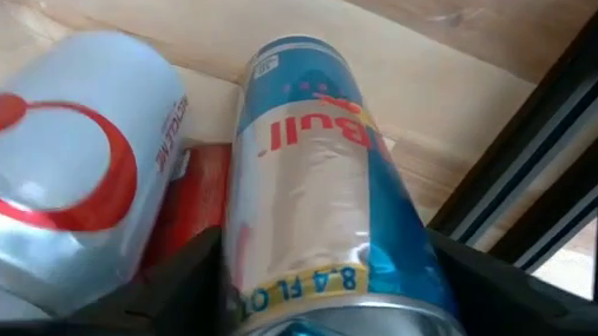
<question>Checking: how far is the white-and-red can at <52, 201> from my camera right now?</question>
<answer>8.2 cm</answer>
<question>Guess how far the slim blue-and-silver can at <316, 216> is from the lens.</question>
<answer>7.8 cm</answer>
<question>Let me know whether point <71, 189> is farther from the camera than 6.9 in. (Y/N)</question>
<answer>N</answer>
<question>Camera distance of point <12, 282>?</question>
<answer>7.3 cm</answer>
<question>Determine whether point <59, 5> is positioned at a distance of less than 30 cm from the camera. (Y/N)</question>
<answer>Y</answer>
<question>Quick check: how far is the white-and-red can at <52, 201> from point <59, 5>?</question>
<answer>11.1 cm</answer>
